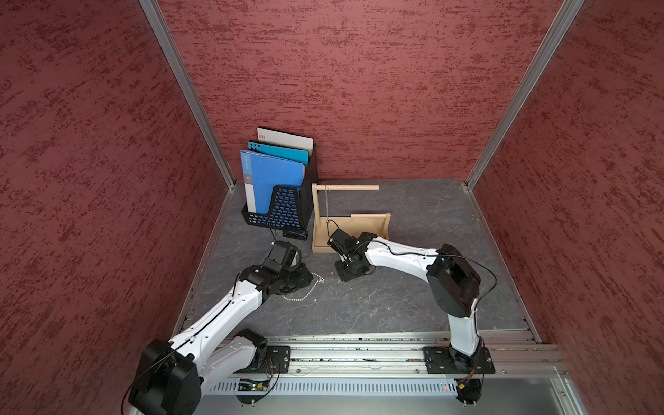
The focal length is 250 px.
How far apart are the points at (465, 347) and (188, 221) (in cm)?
96.6
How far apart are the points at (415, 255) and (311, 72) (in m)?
0.695
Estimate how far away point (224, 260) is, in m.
0.965
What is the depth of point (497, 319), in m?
0.840
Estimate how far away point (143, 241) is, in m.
0.713
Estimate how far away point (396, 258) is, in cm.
57.3
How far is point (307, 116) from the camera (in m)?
0.993
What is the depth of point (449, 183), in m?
1.242
